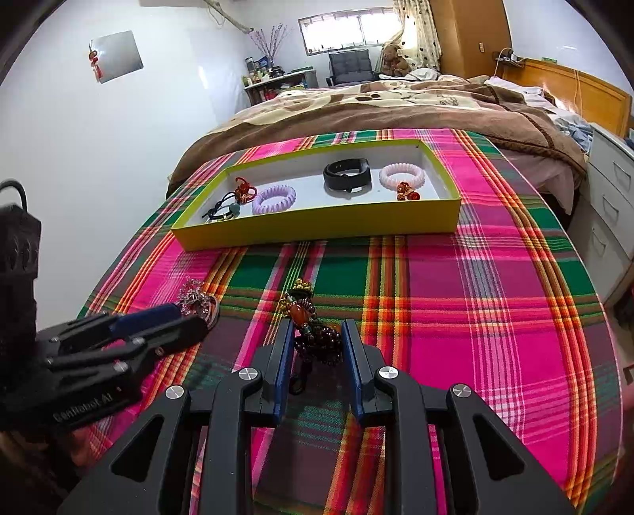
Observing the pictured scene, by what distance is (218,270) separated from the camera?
8.46 inches

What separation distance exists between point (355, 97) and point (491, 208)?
1018 mm

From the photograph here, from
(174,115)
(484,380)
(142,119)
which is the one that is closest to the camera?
(484,380)

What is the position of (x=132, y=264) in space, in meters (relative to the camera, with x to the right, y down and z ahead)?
(-0.253, -0.001, 0.269)

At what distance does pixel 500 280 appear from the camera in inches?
5.47

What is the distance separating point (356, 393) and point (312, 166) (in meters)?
0.293

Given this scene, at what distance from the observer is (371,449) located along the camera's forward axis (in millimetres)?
93

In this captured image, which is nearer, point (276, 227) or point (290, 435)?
point (290, 435)

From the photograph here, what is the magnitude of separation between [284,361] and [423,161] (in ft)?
0.905

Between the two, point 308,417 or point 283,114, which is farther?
point 283,114

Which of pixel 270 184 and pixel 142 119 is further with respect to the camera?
pixel 142 119

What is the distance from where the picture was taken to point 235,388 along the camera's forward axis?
0.068 m

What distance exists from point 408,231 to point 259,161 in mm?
233

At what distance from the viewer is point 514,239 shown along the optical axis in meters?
0.158

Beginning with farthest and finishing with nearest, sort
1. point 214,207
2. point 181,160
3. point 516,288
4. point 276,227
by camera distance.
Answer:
point 181,160, point 214,207, point 276,227, point 516,288

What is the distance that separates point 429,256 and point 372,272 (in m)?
0.047

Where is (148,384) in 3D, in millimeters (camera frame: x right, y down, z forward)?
(-129, 92, 140)

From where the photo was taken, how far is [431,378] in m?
0.112

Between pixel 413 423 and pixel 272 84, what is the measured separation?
304.3 centimetres

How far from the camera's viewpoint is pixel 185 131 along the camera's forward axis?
152.7 cm

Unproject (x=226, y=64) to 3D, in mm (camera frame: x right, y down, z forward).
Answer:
(-930, -2103, 1768)

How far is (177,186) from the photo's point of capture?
85.2cm

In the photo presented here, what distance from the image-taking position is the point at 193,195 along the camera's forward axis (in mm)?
378
